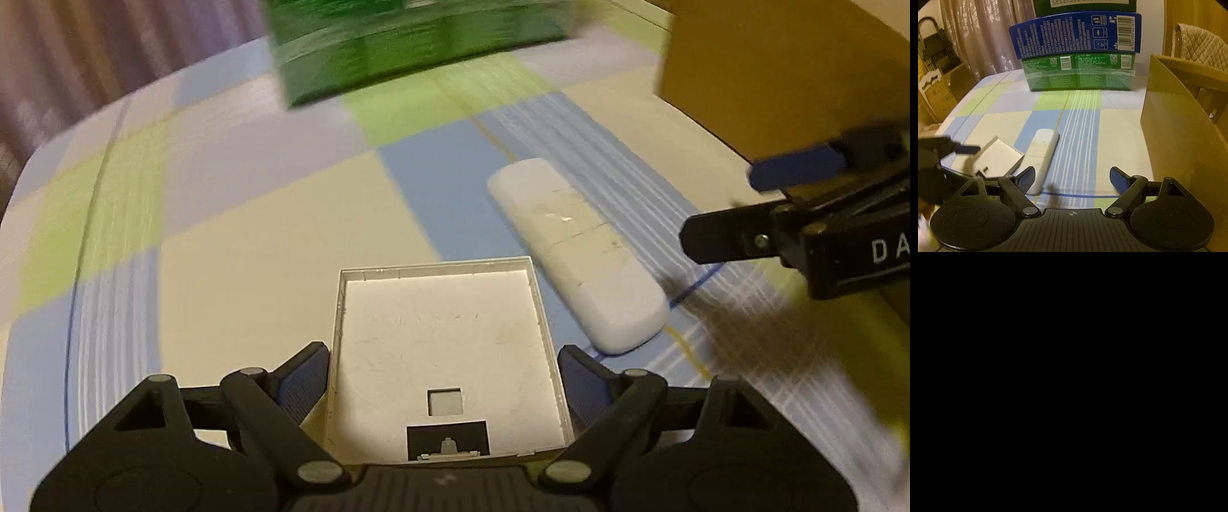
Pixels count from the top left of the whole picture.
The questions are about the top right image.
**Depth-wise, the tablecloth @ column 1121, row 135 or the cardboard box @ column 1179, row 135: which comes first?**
Pretty sure it's the cardboard box.

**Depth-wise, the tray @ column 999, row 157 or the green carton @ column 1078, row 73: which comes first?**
Pretty sure it's the tray.

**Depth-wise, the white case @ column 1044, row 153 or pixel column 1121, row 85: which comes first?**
Pretty sure it's the white case @ column 1044, row 153.

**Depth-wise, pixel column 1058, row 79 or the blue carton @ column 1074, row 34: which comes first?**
Pretty sure it's the blue carton @ column 1074, row 34.

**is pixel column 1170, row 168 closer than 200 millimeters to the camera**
yes

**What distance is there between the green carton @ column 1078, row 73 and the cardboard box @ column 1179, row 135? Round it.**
They're about 26 centimeters apart.

